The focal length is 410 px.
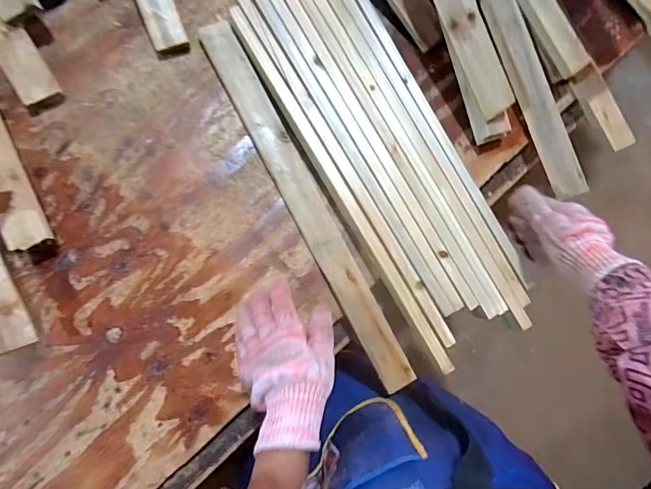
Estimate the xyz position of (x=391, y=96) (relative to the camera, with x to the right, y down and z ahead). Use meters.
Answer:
(0.081, -0.181, 0.501)

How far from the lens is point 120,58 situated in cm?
49.2

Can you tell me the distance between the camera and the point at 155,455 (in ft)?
1.503

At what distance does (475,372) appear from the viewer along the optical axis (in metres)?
1.254

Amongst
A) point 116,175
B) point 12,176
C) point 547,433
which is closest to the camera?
point 12,176

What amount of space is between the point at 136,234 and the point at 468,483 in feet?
1.410

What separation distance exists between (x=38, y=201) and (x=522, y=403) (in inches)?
53.69

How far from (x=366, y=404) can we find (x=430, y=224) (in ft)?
0.783

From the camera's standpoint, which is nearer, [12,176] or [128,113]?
[12,176]

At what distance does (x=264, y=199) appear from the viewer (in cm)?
50.4

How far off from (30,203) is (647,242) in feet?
5.532

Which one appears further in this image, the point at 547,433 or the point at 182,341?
the point at 547,433

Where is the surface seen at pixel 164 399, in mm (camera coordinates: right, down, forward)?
(-183, 176, 466)

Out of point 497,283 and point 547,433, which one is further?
point 547,433

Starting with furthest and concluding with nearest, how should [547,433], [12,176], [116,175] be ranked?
[547,433] > [116,175] > [12,176]

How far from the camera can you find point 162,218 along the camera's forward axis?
0.484 meters

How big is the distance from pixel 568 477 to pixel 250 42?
141.5cm

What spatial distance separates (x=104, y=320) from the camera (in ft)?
1.518

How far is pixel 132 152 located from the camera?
487 millimetres

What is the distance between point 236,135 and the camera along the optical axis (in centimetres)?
50.7

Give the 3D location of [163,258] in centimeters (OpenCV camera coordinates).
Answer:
(-19.0, 1.7, 47.9)

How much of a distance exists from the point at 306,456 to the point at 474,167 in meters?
0.411

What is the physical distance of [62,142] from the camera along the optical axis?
473 millimetres
